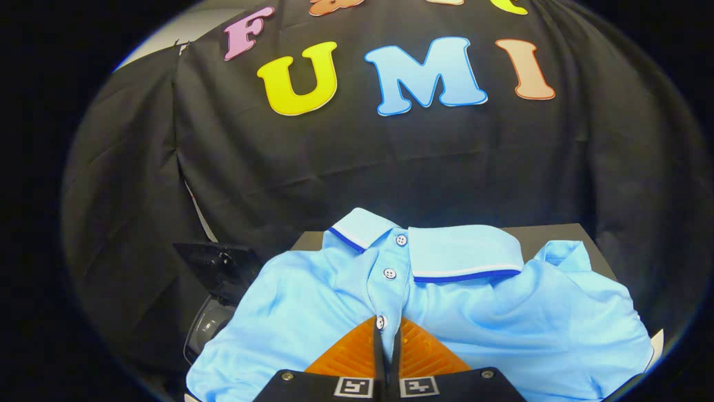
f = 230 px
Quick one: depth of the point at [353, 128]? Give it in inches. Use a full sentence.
From where the picture was taken, the point at [353, 128] is about 30.0 inches away.
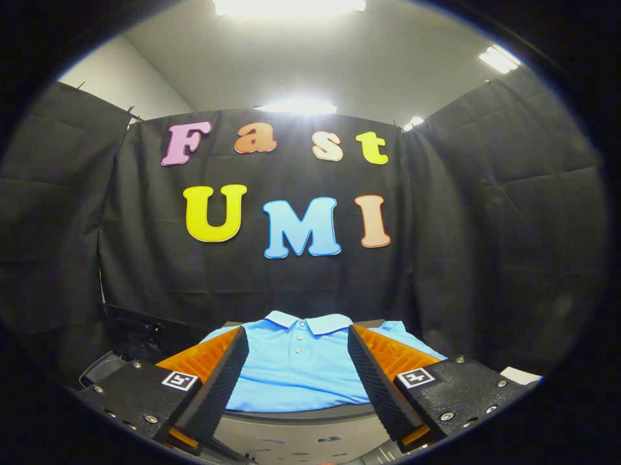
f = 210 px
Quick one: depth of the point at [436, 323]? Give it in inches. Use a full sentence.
From where the picture was taken, the point at [436, 323] is about 29.8 inches away.
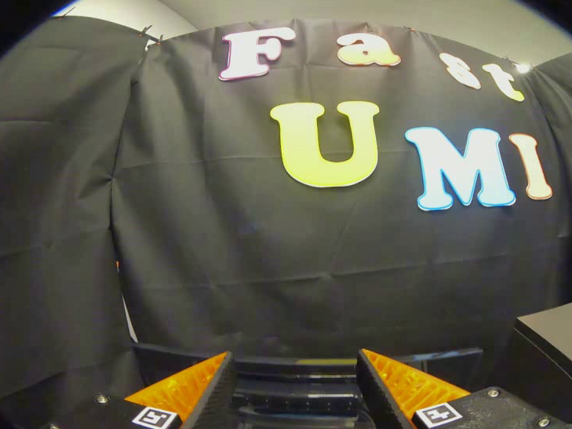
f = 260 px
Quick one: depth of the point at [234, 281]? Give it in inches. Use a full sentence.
From where the picture was taken, the point at [234, 281] is about 26.6 inches away.
